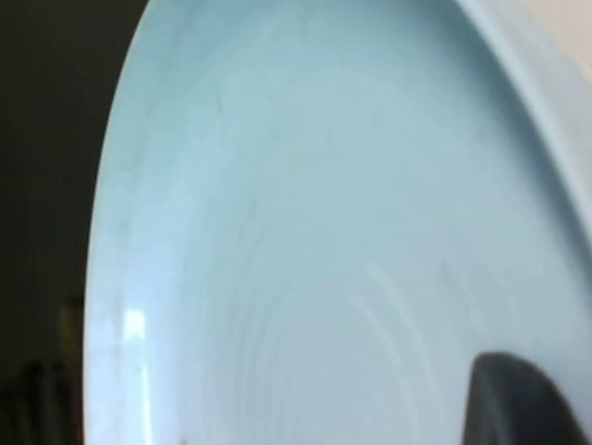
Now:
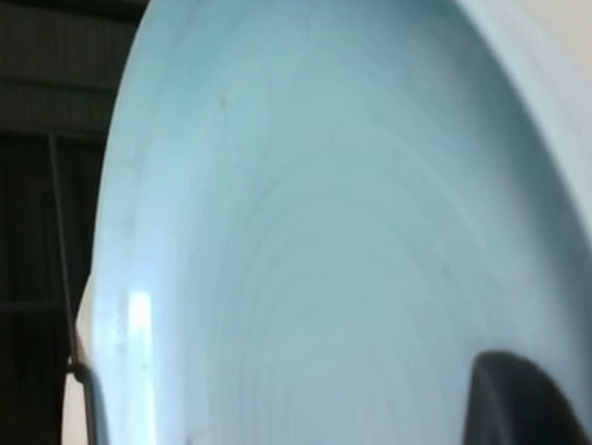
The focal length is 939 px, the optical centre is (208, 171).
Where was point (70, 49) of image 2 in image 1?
hidden
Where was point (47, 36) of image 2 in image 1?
hidden
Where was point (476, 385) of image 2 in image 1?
on the gripper
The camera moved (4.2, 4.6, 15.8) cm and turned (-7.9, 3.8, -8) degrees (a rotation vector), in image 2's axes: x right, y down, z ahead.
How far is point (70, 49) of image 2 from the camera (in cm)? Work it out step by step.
In image 1: hidden, so can't triangulate
Depth by eye ≈ 39.6 cm
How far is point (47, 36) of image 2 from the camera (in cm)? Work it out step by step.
In image 1: hidden, so can't triangulate
Depth by eye ≈ 39.3 cm
